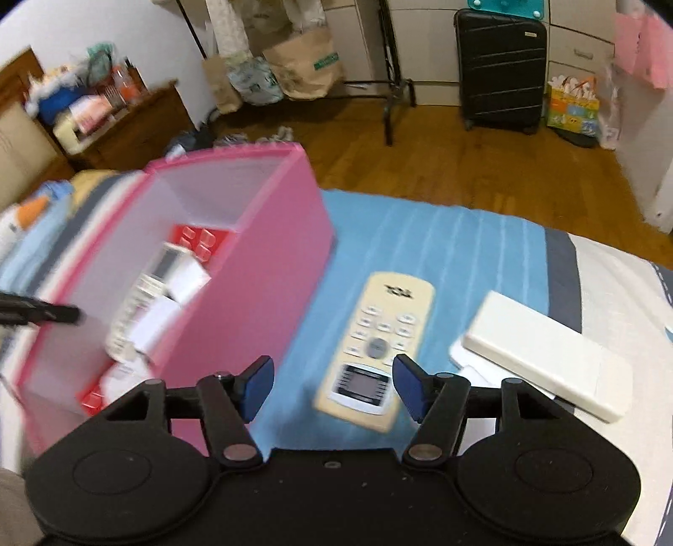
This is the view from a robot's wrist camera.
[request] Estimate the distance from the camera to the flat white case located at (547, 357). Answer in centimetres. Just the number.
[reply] 17.0
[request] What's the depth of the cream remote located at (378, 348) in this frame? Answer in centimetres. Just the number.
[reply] 21.8
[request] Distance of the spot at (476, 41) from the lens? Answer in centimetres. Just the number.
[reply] 78.9
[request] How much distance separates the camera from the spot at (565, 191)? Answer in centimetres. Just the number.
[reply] 83.6
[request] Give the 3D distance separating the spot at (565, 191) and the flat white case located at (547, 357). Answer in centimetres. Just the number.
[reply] 103.3
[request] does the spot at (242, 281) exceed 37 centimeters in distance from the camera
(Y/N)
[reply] N.
